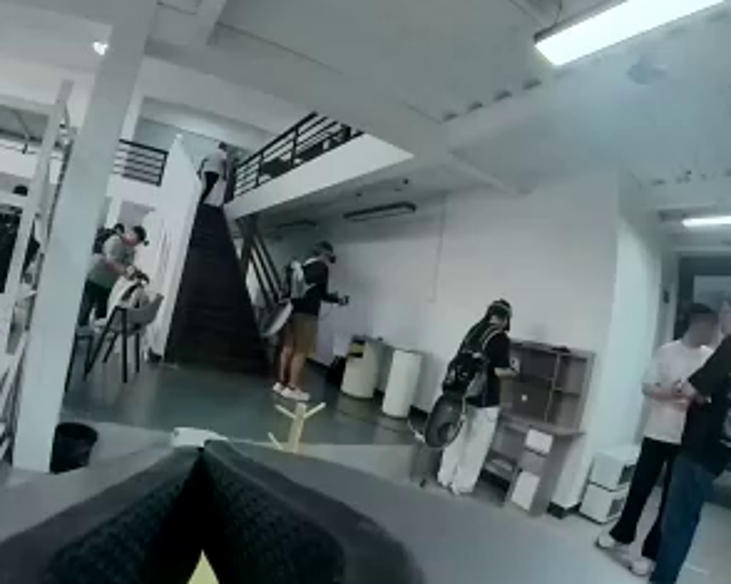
> Need depth of the point at (244, 60) from the camera. I need it in cm.
Approx. 207 cm
> Need depth of the point at (344, 75) from the camera. I need it in cm.
Approx. 251 cm
> Need depth of the point at (48, 398) from the camera. I need it in cm.
Approx. 148 cm
> Need depth of the point at (391, 38) from the camera. I need it in cm.
Approx. 208 cm
